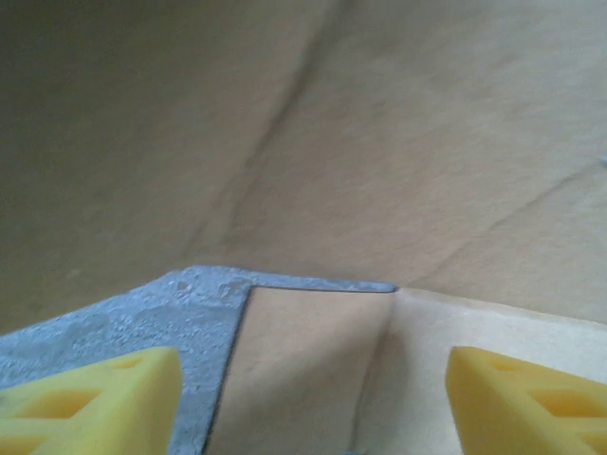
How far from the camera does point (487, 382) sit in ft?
0.239

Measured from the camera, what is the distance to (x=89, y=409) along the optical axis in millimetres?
62

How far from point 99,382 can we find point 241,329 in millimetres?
134

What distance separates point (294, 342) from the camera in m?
0.198

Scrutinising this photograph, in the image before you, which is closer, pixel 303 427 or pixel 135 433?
pixel 135 433

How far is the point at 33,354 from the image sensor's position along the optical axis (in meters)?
0.171

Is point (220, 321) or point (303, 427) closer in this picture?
point (303, 427)

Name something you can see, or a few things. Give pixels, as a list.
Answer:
- cardboard wall [379, 142]

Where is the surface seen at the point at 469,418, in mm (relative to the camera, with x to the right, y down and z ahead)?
(35, 42, 81)

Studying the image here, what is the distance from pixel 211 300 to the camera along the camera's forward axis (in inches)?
8.11

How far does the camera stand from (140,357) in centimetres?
8.2

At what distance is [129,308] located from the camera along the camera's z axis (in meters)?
0.192

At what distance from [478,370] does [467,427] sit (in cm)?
1.6

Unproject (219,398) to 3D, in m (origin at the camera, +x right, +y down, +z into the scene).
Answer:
(-0.044, 0.085, 0.184)

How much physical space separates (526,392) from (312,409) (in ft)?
0.446

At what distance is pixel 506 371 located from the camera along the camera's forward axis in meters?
0.075

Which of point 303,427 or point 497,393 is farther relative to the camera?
point 303,427

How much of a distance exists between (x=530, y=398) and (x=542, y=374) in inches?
0.46
